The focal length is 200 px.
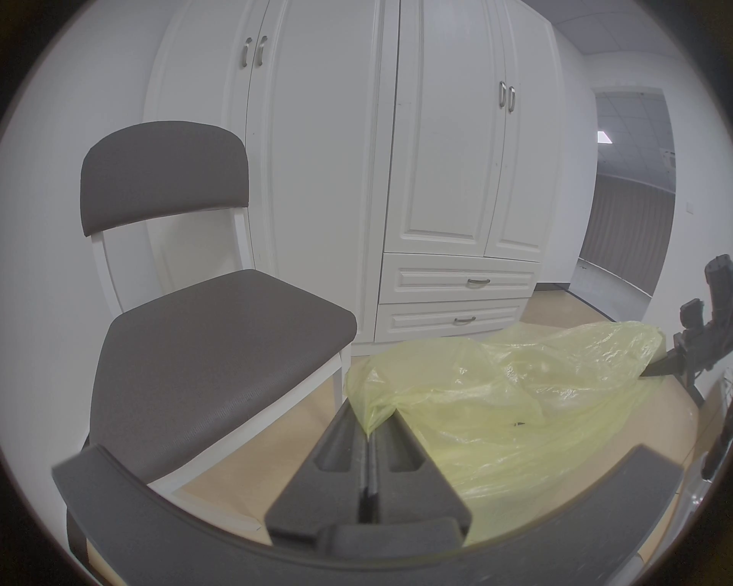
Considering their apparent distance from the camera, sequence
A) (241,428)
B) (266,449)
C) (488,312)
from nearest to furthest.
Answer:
(241,428) < (266,449) < (488,312)

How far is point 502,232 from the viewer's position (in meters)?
0.643

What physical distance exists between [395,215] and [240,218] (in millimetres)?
426

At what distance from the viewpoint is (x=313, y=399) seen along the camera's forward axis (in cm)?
61.2

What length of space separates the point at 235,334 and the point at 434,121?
2.282ft

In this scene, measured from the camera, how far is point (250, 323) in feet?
0.841

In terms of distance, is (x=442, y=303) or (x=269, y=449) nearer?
(x=269, y=449)

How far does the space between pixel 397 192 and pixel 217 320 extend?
536 millimetres

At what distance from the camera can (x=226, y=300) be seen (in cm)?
30.8

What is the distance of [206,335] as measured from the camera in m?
0.221

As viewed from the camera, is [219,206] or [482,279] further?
[482,279]

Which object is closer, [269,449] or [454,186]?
[269,449]

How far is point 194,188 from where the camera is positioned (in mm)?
302

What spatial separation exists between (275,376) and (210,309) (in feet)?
0.646

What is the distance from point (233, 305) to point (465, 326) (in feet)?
2.837

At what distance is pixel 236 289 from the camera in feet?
1.146

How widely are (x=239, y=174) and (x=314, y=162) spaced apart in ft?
0.641

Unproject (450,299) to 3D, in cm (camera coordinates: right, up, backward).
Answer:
(32.5, -2.1, -73.3)

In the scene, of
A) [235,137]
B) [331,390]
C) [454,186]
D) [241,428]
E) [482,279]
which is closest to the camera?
[241,428]

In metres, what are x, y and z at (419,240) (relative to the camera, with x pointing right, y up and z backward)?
(0.170, 0.169, -0.609)

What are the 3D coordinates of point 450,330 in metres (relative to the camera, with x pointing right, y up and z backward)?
(0.368, -0.160, -0.820)

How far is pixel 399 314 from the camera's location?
0.732 meters

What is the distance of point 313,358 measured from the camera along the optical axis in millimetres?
222
